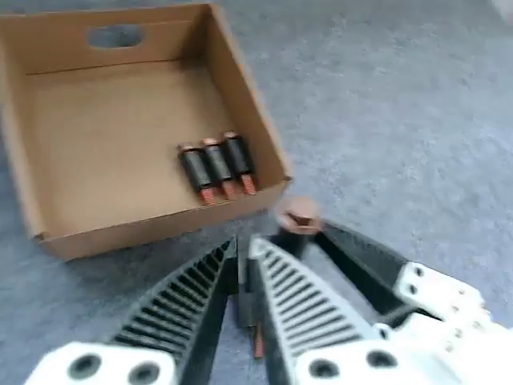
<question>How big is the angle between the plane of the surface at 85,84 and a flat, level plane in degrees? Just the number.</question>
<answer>2</answer>
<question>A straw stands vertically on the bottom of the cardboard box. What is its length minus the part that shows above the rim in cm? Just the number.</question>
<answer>6.2</answer>
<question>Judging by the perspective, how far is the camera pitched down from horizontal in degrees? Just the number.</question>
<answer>62</answer>
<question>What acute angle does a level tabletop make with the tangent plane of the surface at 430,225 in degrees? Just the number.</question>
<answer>0</answer>
